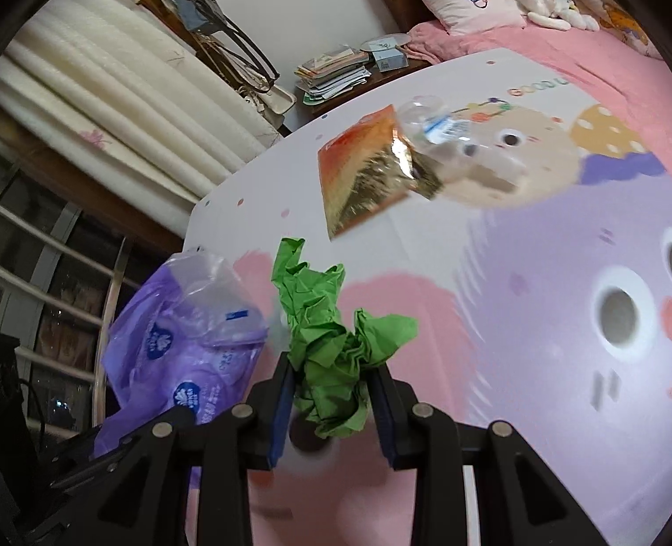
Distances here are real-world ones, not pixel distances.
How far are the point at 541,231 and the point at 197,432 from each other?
23.2 centimetres

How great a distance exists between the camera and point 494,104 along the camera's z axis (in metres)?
0.228

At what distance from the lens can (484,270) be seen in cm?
17.2

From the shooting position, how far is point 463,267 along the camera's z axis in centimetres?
18.1

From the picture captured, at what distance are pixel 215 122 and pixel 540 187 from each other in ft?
2.068

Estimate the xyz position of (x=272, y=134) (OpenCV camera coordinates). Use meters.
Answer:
(-0.178, -0.400, 0.689)

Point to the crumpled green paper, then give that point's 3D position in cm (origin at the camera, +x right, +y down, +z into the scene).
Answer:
(335,338), at (0.0, 2.5, 10.2)

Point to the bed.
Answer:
(566, 62)

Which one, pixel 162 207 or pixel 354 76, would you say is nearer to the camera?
pixel 162 207

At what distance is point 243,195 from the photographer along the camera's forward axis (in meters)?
0.384

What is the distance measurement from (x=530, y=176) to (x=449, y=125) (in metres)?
0.084

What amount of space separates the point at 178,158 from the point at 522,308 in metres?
0.550

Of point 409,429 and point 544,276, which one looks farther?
point 544,276

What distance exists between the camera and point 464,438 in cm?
6.3

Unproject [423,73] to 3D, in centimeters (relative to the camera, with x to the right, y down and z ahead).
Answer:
(13.5, -31.1, 31.9)

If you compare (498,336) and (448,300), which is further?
(448,300)

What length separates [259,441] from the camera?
6.5cm

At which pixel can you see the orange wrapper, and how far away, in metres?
(361,175), 0.244 metres

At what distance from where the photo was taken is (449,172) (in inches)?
8.65

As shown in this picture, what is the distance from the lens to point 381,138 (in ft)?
0.724
